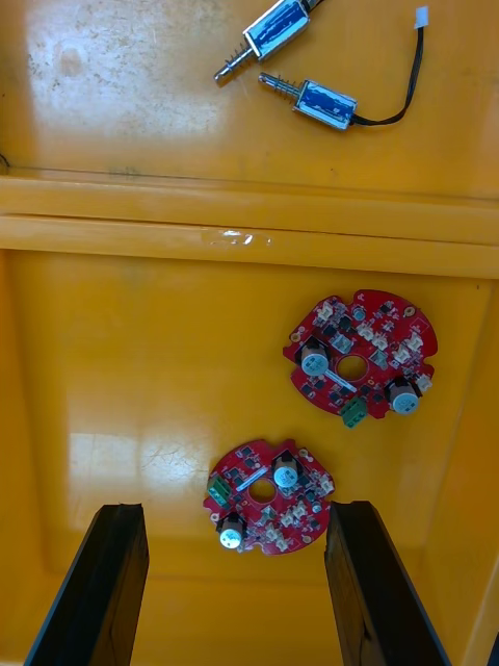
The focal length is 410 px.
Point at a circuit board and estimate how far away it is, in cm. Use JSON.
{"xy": [293, 518], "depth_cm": 29.3}
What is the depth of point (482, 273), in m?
0.184
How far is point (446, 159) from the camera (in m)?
0.229
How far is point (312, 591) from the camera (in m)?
0.327
